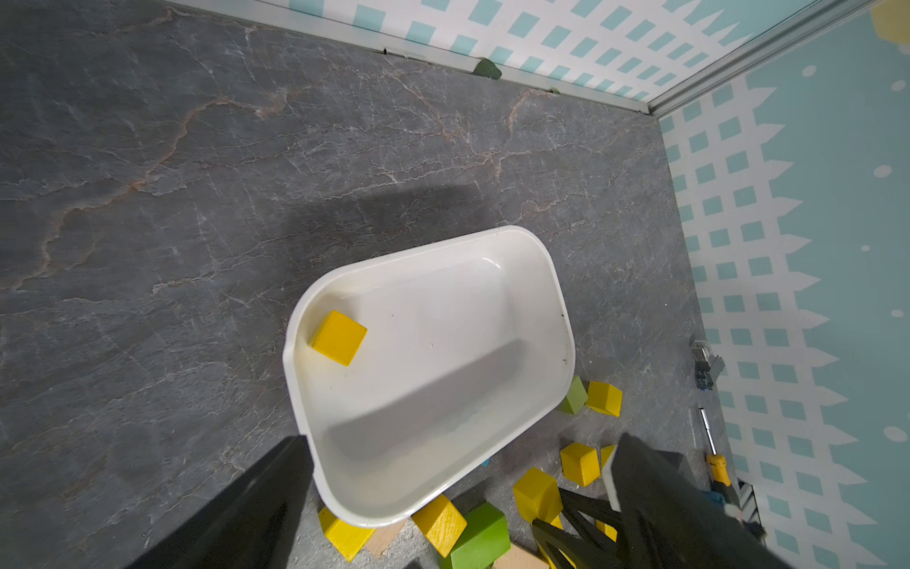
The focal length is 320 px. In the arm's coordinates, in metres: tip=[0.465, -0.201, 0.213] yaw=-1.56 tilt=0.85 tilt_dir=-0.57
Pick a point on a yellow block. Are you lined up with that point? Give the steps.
Yellow block: pixel (339, 334)
Where the gripper would land if lowered straight down: (331, 388)
Error right in the picture ≈ -0.003 m
Error up in the picture ≈ 0.039 m
Picture right, in the arm's axes = (cos(yaw), sin(yaw)) = (cos(-1.56), sin(-1.56)) = (0.011, -1.000)
Picture up, in the arm's axes = (-sin(yaw), cos(yaw)) = (1.000, 0.011)
Move = error right × picture right + error up × picture up = -0.003 × (0.011, -1.000) + 0.039 × (1.000, 0.011) = (0.039, 0.003) m
Goal = tip + move = (0.465, -0.201) + (0.039, 0.003) = (0.504, -0.198) m
Length of the move = √(0.039² + 0.003²) = 0.039 m
Lined up (within 0.02 m)? 0.039 ≥ 0.02, so no
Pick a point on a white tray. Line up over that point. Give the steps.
White tray: pixel (462, 366)
Where the gripper would land if lowered straight down: (331, 388)
Error right in the picture ≈ 0.123 m
Error up in the picture ≈ 0.014 m
Picture right, in the arm's axes = (cos(yaw), sin(yaw)) = (cos(-1.56), sin(-1.56)) = (0.011, -1.000)
Picture up, in the arm's axes = (-sin(yaw), cos(yaw)) = (1.000, 0.011)
Move = error right × picture right + error up × picture up = 0.123 × (0.011, -1.000) + 0.014 × (1.000, 0.011) = (0.015, -0.123) m
Goal = tip + move = (0.465, -0.201) + (0.015, -0.123) = (0.480, -0.324) m
Length of the move = √(0.015² + (-0.123)²) = 0.124 m
Lined up before the move (within 0.02 m)? 0.124 ≥ 0.02, so no
